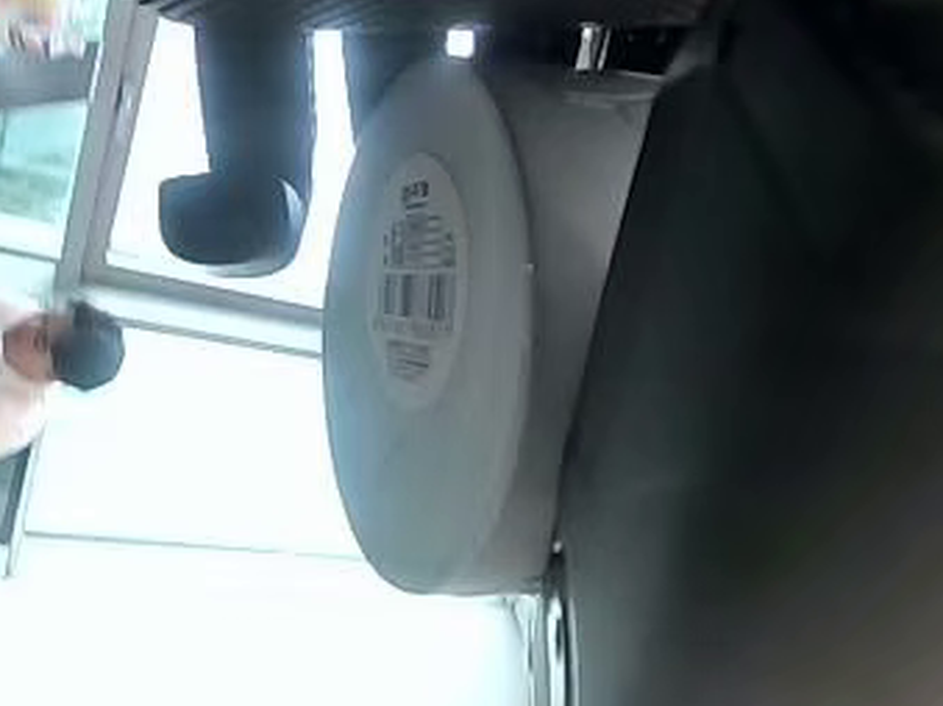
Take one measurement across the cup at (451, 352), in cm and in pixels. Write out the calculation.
Actual size: about 6.0 cm
Endpoints: (397, 585), (518, 65)
Apparent size = sqrt((518 - 397)^2 + (585 - 65)^2) = 534 px
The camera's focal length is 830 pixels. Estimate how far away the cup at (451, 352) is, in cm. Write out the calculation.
Distance from the camera = focal length * actual size / apparent size = 830 * 6.0 / 534 = 9.3 cm
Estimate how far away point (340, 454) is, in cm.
11.3
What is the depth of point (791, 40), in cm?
5.0
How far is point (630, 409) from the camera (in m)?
0.063
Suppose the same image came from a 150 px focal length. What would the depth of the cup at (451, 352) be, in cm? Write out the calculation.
Distance from the camera = focal length * actual size / apparent size = 150 * 6.0 / 534 = 1.7 cm
